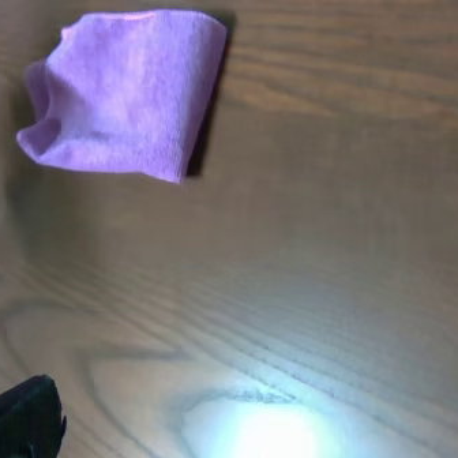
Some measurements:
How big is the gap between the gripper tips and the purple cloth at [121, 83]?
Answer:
12.2 inches
